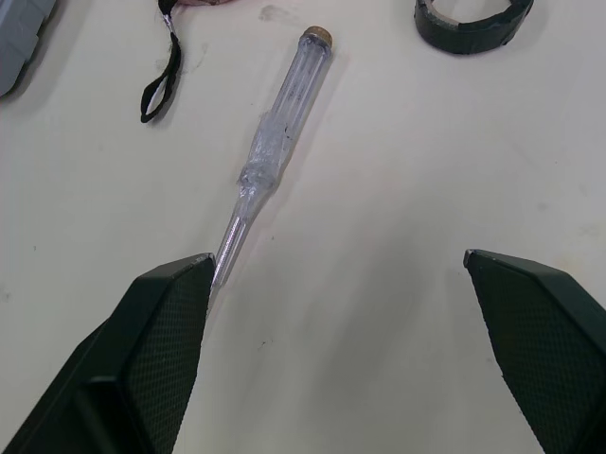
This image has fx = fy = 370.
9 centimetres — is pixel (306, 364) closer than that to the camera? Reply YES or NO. NO.
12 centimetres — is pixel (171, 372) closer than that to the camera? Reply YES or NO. YES.
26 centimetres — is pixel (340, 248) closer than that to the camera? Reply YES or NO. YES.
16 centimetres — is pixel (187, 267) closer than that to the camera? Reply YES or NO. YES.
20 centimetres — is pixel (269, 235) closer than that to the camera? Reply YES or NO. YES.
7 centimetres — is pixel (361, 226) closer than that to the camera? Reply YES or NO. NO.
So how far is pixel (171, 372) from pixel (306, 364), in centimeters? About 6.8 centimetres apart.
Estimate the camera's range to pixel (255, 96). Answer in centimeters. 16.6 centimetres or so.
